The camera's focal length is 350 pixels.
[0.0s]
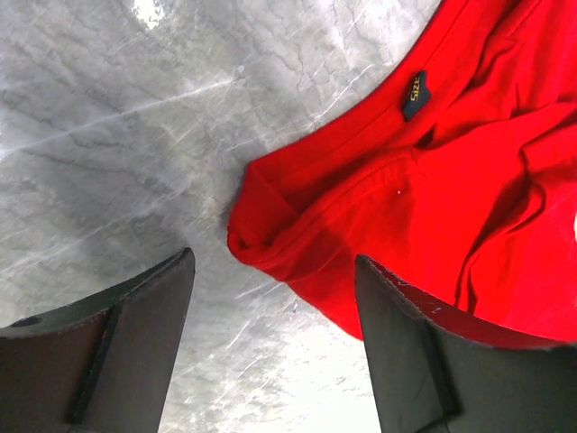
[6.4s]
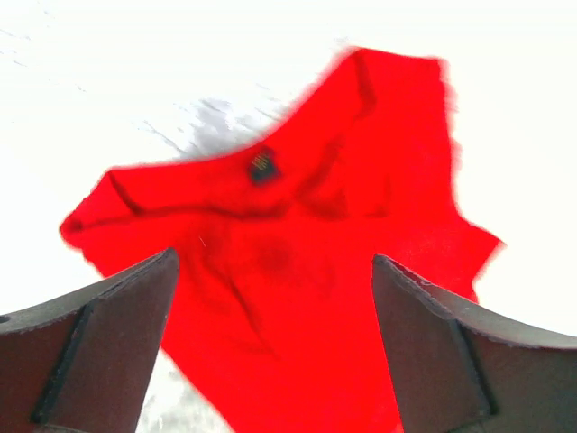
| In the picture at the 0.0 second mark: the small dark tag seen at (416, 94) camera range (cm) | 15.3 |
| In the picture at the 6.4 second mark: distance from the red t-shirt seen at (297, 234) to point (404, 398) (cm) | 11.9 |
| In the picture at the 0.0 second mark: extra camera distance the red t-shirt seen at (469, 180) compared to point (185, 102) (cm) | 6.5 |
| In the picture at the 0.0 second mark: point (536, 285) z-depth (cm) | 24.6 |
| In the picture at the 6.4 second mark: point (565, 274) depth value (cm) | 29.5 |
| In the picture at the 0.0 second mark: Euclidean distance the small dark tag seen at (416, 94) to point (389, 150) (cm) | 2.6 |
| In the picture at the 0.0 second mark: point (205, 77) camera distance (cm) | 12.1 |
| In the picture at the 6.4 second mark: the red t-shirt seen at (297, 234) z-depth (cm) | 21.2 |
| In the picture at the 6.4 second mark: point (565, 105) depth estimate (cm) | 24.7 |
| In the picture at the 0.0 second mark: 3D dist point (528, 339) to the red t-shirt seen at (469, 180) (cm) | 13.9 |
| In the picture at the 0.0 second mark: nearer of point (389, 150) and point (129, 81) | point (129, 81) |
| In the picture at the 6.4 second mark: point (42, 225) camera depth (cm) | 19.0 |
